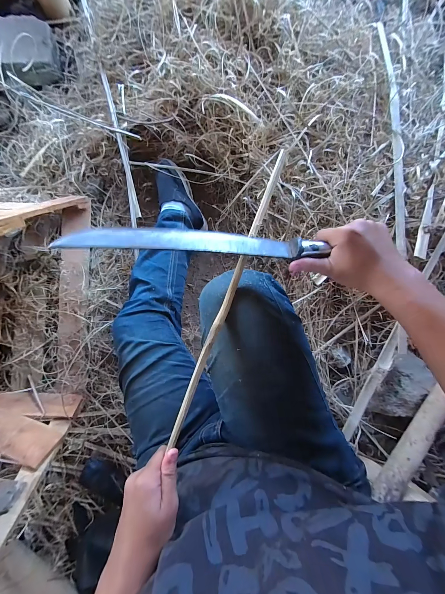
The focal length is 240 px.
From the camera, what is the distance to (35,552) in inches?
23.61

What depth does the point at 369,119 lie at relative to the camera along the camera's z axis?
0.69 metres

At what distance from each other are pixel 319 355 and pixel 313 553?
0.50 m

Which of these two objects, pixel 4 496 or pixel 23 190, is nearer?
pixel 4 496

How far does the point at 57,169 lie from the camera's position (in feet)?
2.49

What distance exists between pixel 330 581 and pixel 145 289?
52.7 cm

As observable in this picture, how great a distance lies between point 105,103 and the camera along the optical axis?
749 millimetres

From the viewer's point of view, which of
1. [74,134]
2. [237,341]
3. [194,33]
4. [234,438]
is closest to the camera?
[237,341]

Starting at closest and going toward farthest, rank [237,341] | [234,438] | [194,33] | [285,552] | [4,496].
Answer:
[285,552] → [237,341] → [234,438] → [4,496] → [194,33]

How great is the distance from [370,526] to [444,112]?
1.08 metres

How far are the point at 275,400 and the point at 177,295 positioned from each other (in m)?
0.38

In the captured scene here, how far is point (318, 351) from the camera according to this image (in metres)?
0.68

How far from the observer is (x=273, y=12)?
0.68 meters

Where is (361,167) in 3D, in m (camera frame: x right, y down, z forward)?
(0.375, -0.350, 0.656)

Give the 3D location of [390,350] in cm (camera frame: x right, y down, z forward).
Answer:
(40.7, 13.0, 59.1)

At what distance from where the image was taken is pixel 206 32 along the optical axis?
0.69 m

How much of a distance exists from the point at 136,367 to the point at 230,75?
2.676ft

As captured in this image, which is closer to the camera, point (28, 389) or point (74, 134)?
point (28, 389)

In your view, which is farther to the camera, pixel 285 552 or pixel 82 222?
pixel 82 222

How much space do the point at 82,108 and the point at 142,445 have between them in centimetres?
97.0

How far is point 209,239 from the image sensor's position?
1.013 ft

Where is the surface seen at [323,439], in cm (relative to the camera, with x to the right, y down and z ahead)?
(15.2, 21.4, 36.7)

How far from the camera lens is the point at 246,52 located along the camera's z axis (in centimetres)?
70.2
